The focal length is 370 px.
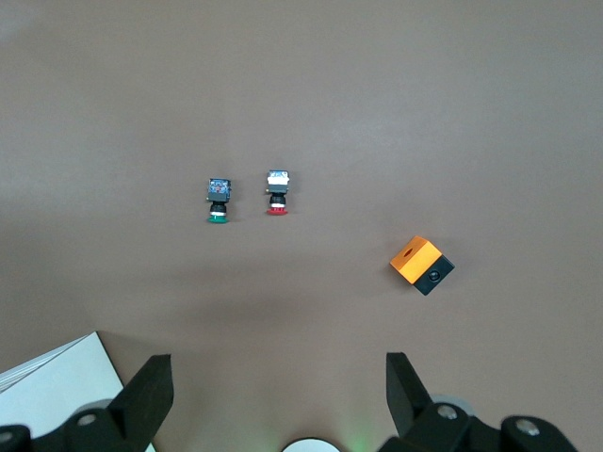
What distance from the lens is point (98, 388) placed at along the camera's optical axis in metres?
0.651

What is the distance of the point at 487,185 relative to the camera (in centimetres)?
66.4

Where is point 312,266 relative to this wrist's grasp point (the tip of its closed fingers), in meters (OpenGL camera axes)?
(0.027, -0.013, -0.527)

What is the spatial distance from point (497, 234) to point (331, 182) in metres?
0.323

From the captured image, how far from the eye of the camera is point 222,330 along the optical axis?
70.8 centimetres

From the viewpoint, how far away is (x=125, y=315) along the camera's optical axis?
0.709 metres

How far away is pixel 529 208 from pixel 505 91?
21.6 cm

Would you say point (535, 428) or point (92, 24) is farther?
point (92, 24)

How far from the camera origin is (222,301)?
702mm

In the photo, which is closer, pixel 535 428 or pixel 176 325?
pixel 535 428

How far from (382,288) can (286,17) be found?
52.1 centimetres

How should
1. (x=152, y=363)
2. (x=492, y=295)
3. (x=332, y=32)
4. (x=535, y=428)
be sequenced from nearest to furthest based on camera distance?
(x=535, y=428), (x=152, y=363), (x=332, y=32), (x=492, y=295)

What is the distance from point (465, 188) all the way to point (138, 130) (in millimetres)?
612

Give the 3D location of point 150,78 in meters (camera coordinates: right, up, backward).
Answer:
(-0.279, 0.271, -0.658)

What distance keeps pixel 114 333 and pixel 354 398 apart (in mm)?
491

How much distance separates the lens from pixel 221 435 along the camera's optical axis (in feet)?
2.408

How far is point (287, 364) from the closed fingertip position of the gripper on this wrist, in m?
0.589

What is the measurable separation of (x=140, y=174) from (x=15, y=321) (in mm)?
390

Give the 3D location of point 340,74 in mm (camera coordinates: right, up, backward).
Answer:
(66, 273, -649)

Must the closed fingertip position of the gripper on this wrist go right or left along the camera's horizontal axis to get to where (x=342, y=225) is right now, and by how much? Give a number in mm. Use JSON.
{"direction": "right", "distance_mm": 83}

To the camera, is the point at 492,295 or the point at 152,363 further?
the point at 492,295

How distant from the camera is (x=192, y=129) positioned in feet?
2.189

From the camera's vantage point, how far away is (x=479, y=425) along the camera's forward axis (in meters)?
0.105

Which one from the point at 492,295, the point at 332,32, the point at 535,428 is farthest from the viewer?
the point at 492,295

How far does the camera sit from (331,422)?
72.6 cm

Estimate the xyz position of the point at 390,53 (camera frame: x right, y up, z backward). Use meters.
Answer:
(0.154, 0.309, -0.642)

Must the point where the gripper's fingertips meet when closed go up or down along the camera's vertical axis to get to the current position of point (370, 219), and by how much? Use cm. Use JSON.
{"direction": "up", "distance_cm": 7.4}
